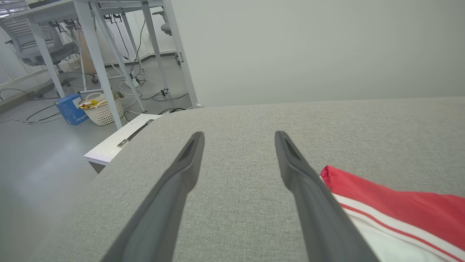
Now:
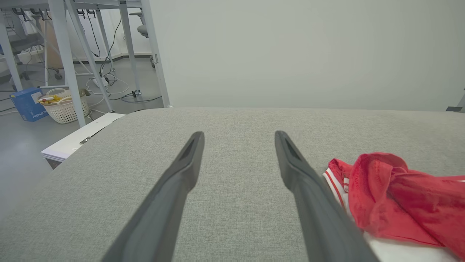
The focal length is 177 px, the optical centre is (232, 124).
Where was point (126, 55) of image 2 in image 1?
[153, 55]
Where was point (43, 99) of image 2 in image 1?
[83, 104]
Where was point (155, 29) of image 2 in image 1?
[178, 28]
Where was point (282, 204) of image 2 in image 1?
hidden
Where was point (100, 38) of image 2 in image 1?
[127, 41]
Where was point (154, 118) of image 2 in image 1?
[185, 122]
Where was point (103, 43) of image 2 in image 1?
[131, 45]
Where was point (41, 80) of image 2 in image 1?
[80, 86]
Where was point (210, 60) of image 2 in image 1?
[236, 53]
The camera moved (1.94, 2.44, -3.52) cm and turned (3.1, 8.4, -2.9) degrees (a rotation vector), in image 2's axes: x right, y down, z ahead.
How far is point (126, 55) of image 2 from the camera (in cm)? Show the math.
In image 1: (153, 55)
Lens distortion: small
Without the rotation = (153, 55) rotated by (-3.1, -8.4, 2.9) degrees = (125, 56)
Disparity in x = 125 - 126 = -1 px, too small to triangulate
Depth ~ 267.8 cm
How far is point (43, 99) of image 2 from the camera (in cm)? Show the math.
In image 1: (83, 104)
Lens distortion: too large to triangulate
Depth ~ 109.6 cm
